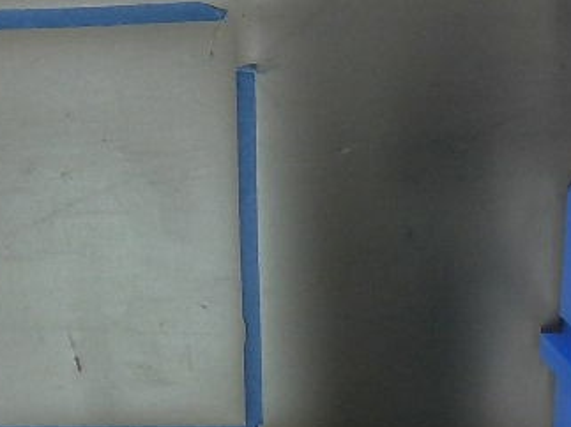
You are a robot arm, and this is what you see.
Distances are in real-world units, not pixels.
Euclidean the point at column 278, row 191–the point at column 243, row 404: 127 mm
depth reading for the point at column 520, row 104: 431 mm
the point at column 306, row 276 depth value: 451 mm
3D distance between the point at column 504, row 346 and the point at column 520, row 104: 132 mm
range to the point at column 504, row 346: 456 mm
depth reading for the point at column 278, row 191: 443 mm
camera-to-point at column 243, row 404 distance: 467 mm
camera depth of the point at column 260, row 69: 431 mm
